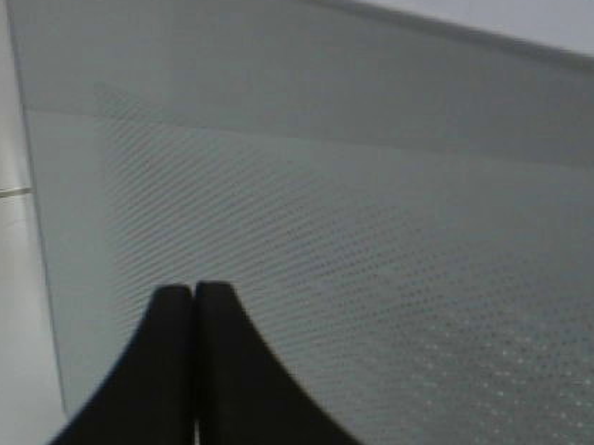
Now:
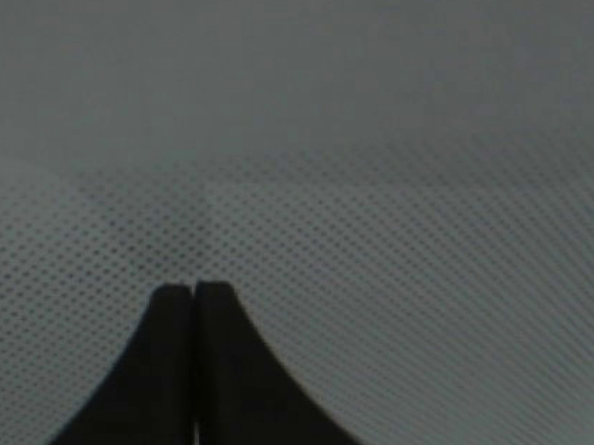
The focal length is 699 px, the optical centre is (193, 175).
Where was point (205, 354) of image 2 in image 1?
on the gripper
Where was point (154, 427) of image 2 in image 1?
on the gripper
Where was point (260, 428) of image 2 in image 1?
on the gripper
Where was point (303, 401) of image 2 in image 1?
on the gripper
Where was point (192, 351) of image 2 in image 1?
on the gripper
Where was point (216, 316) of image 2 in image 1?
on the gripper
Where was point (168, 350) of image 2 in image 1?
on the gripper
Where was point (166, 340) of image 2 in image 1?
on the gripper
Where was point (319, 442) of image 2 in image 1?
on the gripper
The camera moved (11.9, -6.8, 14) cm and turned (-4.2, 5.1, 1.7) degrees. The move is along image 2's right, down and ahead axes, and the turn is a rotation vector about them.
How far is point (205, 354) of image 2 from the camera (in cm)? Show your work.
Same point in image 1: it moves with the camera, so can't triangulate
Estimated depth ≈ 9.5 cm
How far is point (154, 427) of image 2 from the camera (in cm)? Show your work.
Same point in image 1: it moves with the camera, so can't triangulate
Estimated depth ≈ 7.7 cm
